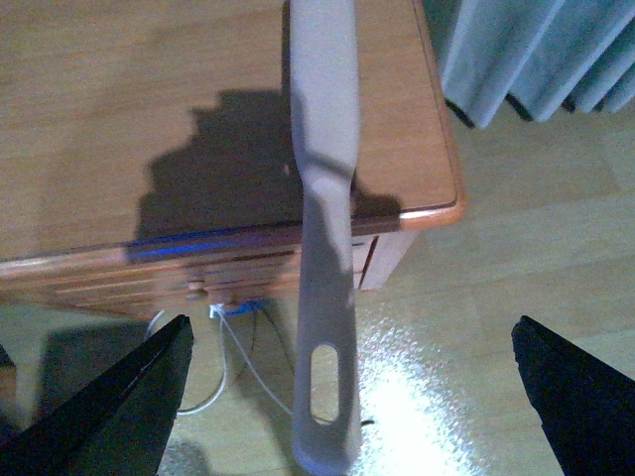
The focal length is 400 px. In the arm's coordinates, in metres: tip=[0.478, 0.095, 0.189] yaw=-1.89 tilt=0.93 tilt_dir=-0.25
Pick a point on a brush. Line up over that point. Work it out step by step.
Brush: pixel (322, 288)
Going straight down, the gripper lands at: (349, 360)
Offset right in the picture ≈ -0.011 m
Offset up in the picture ≈ 0.030 m
Picture right, in the arm's axes = (cos(yaw), sin(yaw)) = (cos(-1.89), sin(-1.89)) = (-0.314, -0.949)
Picture up, in the arm's axes = (-sin(yaw), cos(yaw)) = (0.949, -0.314)
Move = offset right * picture right + offset up * picture up = -0.011 * (-0.314, -0.949) + 0.030 * (0.949, -0.314) = (0.032, 0.001) m
Target = tip + move = (0.478, 0.095) + (0.032, 0.001) = (0.510, 0.096) m
Length of the move = sqrt(0.032^2 + 0.001^2) = 0.032 m
Lined up to begin with (within 0.02 m)? 0.032 >= 0.02, so no
